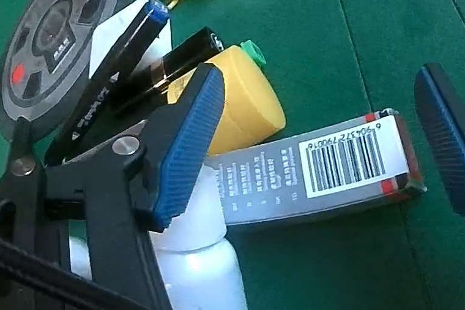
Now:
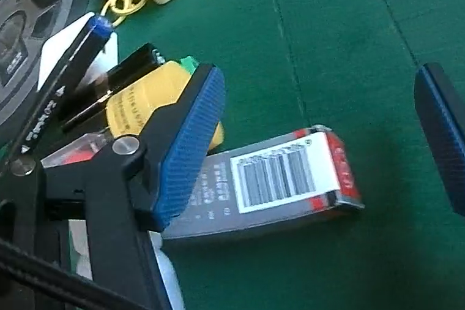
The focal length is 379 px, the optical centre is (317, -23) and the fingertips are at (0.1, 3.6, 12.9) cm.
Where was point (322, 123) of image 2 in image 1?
[390, 106]
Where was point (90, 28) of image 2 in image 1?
[146, 13]
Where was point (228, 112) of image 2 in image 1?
[292, 97]
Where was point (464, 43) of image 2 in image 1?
out of view
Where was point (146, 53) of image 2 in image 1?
[204, 37]
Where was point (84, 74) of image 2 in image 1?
[139, 60]
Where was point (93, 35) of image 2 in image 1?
[149, 21]
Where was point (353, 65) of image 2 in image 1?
[416, 47]
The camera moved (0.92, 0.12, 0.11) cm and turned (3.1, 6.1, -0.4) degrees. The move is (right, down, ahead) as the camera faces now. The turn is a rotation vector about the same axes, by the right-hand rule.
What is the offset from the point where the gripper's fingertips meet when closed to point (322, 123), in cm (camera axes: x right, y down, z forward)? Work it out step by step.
In image 1: (390, 106)
Lens distortion: too large to triangulate
Estimated depth ~ 14.0 cm
Right of the camera ~ 0.2 cm
Down from the camera ~ 5.7 cm
Offset = (right, down, depth) - fingertips = (0.2, 5.7, 14.0) - (0.1, 3.6, 12.9) = (0.1, 2.1, 1.1) cm
Between the fingers? no
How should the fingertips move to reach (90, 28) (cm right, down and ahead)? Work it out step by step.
In image 1: (146, 13)
Lens distortion: too large to triangulate
Estimated depth ~ 15.3 cm
Right of the camera ~ -10.6 cm
Down from the camera ~ 2.4 cm
Offset = (right, down, depth) - fingertips = (-10.6, 2.4, 15.3) - (0.1, 3.6, 12.9) = (-10.7, -1.2, 2.4) cm
Between the fingers? no
